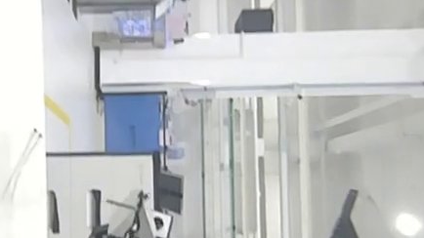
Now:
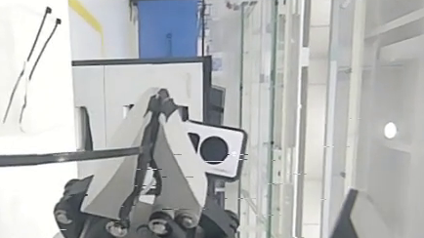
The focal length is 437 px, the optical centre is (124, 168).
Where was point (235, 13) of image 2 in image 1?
[194, 108]
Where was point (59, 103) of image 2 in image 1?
[35, 187]
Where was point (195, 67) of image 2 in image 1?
[148, 161]
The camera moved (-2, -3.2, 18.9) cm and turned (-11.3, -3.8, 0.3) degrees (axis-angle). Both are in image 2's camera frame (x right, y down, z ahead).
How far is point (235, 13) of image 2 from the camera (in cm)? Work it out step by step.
Same point in image 1: (194, 108)
Lens distortion: small
Without the rotation = (194, 108) rotated by (11.3, 3.8, -0.3) degrees = (228, 15)
Shift in x = 228 - 235 = -7 px, too small to triangulate
Depth: about 496.3 cm
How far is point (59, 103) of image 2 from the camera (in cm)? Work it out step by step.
Same point in image 1: (35, 187)
Lens distortion: small
Without the rotation = (35, 187) rotated by (11.3, 3.8, -0.3) degrees = (64, 101)
Shift in x = 64 - 59 = 5 px, too small to triangulate
Depth: about 53.3 cm
